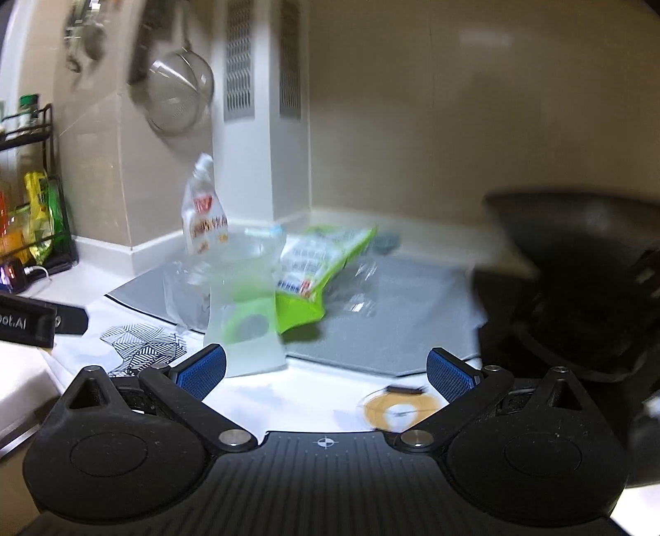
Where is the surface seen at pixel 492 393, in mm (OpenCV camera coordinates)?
(44, 32, 72)

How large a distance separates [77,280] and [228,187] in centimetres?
37.8

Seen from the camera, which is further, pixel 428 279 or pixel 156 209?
pixel 156 209

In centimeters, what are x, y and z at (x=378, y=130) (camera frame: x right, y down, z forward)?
(9.6, -29.7, 57.1)

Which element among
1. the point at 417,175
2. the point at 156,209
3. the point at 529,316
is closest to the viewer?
the point at 529,316

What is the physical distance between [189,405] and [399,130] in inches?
23.94

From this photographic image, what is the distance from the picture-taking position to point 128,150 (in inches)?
15.86

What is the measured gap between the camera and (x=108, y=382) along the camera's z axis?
6.9cm

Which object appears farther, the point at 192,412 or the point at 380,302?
the point at 380,302

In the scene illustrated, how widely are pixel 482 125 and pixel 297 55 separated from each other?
40.1cm

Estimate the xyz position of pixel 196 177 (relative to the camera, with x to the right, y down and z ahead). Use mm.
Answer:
(-161, -119, 332)

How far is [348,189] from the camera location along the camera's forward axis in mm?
644

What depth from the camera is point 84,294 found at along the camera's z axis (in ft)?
1.36

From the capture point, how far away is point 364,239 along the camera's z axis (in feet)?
1.18

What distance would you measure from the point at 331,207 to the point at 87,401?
25.40 inches

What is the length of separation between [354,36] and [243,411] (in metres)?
0.69

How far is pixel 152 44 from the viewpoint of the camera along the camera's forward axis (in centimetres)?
35.1

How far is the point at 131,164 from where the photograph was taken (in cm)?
41.7

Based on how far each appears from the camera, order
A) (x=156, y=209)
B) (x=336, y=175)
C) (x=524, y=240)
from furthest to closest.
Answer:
(x=336, y=175) → (x=156, y=209) → (x=524, y=240)

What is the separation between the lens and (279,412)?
215 millimetres

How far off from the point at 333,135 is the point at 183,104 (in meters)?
0.32

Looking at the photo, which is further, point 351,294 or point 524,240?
point 351,294

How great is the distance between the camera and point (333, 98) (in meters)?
0.58
